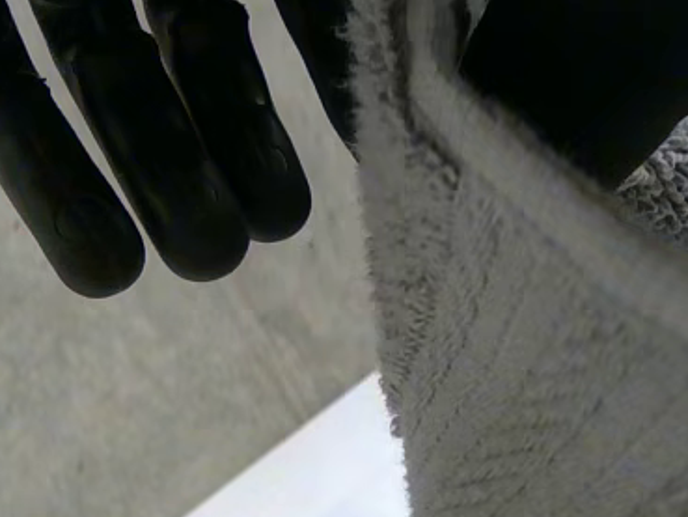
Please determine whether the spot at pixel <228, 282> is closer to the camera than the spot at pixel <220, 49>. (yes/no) No
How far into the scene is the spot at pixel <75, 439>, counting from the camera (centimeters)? 65.2 cm
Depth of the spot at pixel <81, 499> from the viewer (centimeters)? 65.4 cm
